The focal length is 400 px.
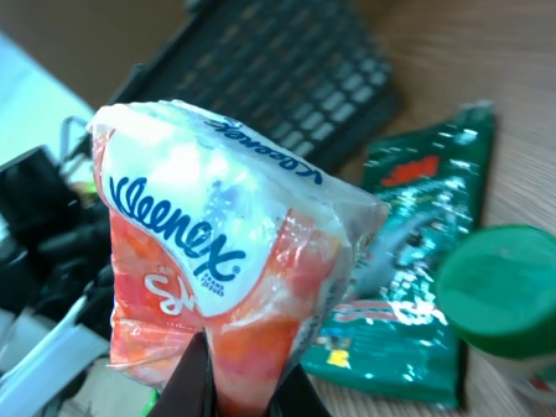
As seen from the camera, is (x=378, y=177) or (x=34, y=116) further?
(x=34, y=116)

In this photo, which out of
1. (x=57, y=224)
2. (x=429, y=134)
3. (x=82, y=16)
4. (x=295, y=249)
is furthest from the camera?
(x=82, y=16)

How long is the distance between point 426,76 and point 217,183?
1.825ft

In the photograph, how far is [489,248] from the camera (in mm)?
225

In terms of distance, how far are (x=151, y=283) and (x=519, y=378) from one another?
21.1 cm

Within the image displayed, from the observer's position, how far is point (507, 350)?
19.8 cm

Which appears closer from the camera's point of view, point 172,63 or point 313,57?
point 172,63

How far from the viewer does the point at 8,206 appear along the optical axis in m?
0.365

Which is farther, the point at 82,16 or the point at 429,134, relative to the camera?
the point at 82,16

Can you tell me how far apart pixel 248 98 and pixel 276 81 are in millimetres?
41

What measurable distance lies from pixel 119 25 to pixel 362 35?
21.34 inches

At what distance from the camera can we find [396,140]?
1.566ft

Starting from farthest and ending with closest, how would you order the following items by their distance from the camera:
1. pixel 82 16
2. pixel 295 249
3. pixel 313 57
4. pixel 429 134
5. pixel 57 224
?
pixel 82 16, pixel 313 57, pixel 429 134, pixel 57 224, pixel 295 249

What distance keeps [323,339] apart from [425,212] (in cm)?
14.5

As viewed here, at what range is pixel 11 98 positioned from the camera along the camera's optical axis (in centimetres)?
225.6

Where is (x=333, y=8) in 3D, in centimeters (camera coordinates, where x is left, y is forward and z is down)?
(-6.5, 47.7, -23.7)

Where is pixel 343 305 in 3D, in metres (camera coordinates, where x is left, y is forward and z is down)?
(-0.057, 0.360, 0.085)

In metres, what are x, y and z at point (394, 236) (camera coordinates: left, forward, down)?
(-0.105, 0.375, 0.026)

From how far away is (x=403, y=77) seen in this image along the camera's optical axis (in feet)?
1.961

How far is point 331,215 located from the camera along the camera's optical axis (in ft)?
0.219

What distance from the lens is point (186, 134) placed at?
3.03 inches

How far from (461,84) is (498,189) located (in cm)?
18.7

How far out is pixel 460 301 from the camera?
0.216 m
